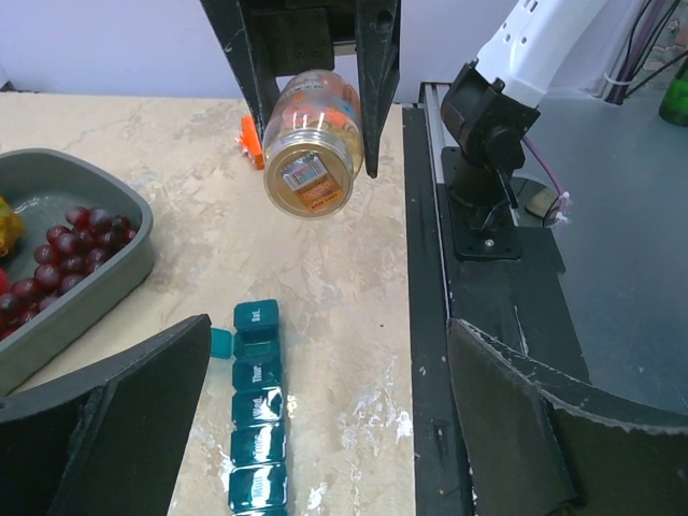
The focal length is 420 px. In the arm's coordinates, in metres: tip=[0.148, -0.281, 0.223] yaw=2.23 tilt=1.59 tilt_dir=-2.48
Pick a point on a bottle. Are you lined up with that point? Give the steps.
Bottle: at (314, 133)
Where the gripper would land if it went straight down: (351, 492)
Offset right in the picture ≈ -0.006 m
Offset up in the picture ≈ 0.079 m
Picture right, in the arm's axes = (cos(yaw), sin(yaw)) = (cos(2.23), sin(2.23)) = (-0.612, 0.790)
Picture up, in the arm's axes = (-sin(yaw), cos(yaw)) = (-0.790, -0.612)
Move = offset right × picture right + offset up × picture up = -0.006 × (-0.612, 0.790) + 0.079 × (-0.790, -0.612) = (-0.059, -0.053) m
Goal = tip + move = (0.148, -0.281) + (-0.059, -0.053) = (0.089, -0.334) m
Length of the move = √((-0.059)² + (-0.053)²) = 0.079 m
Lined up (within 0.02 m)? 0.079 ≥ 0.02, so no
